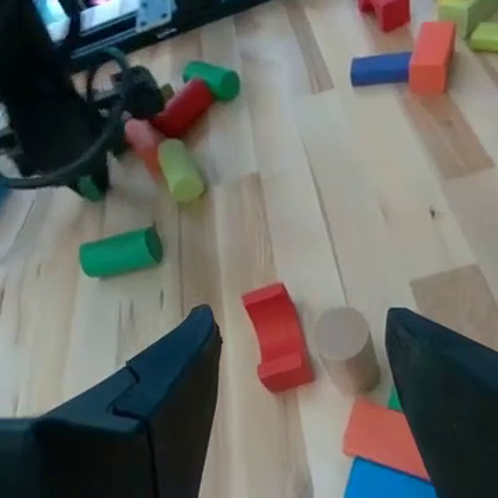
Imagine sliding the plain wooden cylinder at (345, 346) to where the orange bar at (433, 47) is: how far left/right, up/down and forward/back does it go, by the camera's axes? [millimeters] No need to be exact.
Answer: 104 mm to the right, 222 mm up, 152 mm forward
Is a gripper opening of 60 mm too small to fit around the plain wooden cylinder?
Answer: no
